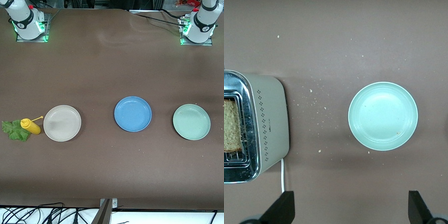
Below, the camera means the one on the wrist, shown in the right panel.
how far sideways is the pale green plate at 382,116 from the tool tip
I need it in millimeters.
Seen from the wrist camera, the pale green plate at 382,116 is offset from the fingertips by 64 mm to the right.
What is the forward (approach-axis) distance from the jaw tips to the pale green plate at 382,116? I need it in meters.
The approach depth from the fingertips to the pale green plate at 382,116 is about 0.410 m.
